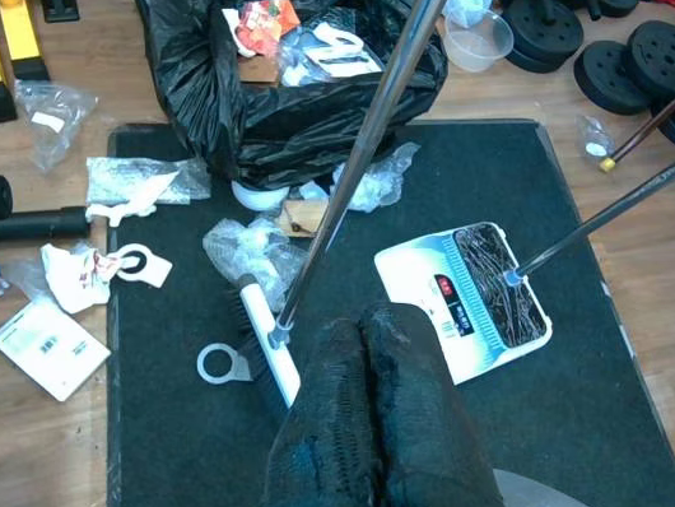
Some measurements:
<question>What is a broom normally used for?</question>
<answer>A broom is normally used for sweeping dirt and litter off the floor.</answer>
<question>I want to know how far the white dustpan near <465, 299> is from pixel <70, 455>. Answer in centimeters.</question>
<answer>64 cm</answer>
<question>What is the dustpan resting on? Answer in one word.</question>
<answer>Mat</answer>
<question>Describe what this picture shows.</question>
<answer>A broom and a white and blue dustpan are on a dark mat, surrounded by scattered plastic and paper litter, with an open black trash bag at the top and black weight plates at the upper right.</answer>
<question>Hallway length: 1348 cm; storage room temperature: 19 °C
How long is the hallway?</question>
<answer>The hallway is 1348 cm long.</answer>
